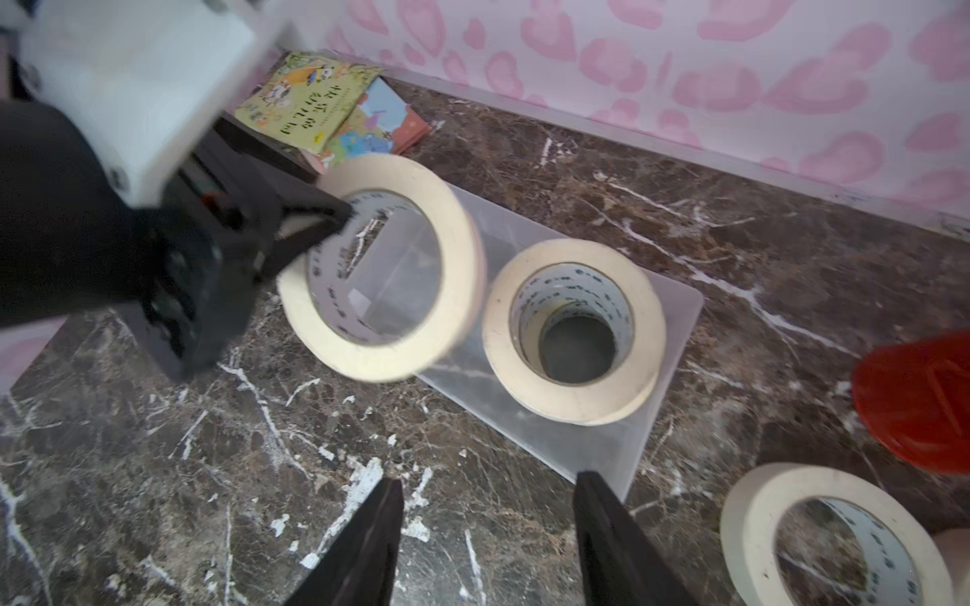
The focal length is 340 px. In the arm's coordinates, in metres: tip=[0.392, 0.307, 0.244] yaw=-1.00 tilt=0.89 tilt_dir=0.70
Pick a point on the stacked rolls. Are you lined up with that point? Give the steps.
Stacked rolls: pixel (647, 336)
Going straight down, the gripper lands at: (522, 475)
Offset right in the picture ≈ 0.087 m
Offset up in the picture ≈ 0.077 m
Picture right, in the arm's axes = (cos(yaw), sin(yaw)) = (cos(-1.00), sin(-1.00)) = (0.540, -0.841)
Picture up, in the arm's axes = (-sin(yaw), cos(yaw)) = (0.841, 0.540)
Move = offset right × picture right + offset up × picture up = 0.087 × (0.540, -0.841) + 0.077 × (0.841, 0.540) = (0.112, -0.032) m
Goal = tip + move = (0.392, 0.307) + (0.112, -0.032) = (0.504, 0.275) m
Length of the move = √(0.112² + (-0.032)²) = 0.116 m
Lined up (within 0.02 m)? 0.116 ≥ 0.02, so no
